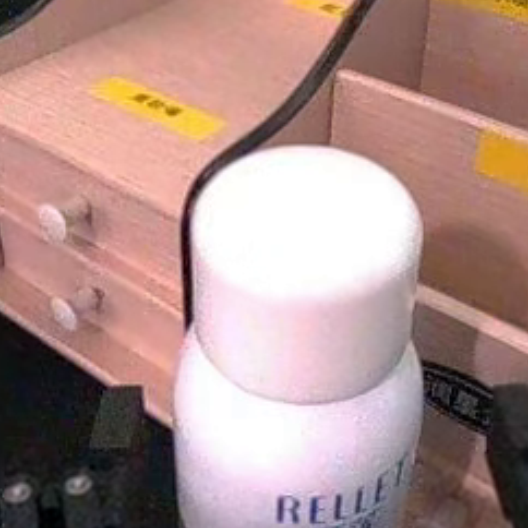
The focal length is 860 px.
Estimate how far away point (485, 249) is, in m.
0.249
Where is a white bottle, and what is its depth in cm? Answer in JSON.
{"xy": [300, 389], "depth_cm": 12.8}
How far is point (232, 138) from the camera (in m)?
0.264
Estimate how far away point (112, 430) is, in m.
0.133
